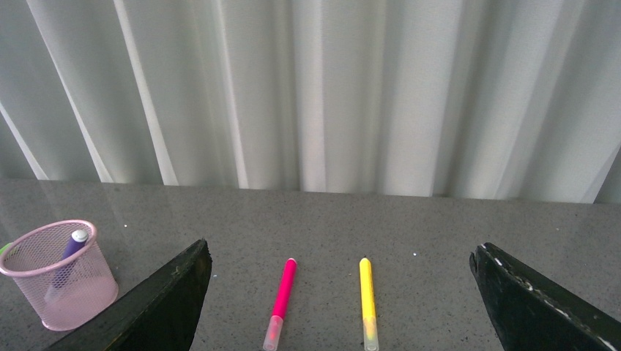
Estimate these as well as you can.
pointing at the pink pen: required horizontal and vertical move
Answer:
left by 5.4 centimeters, down by 26.5 centimeters
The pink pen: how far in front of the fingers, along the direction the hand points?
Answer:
approx. 16.9 centimeters
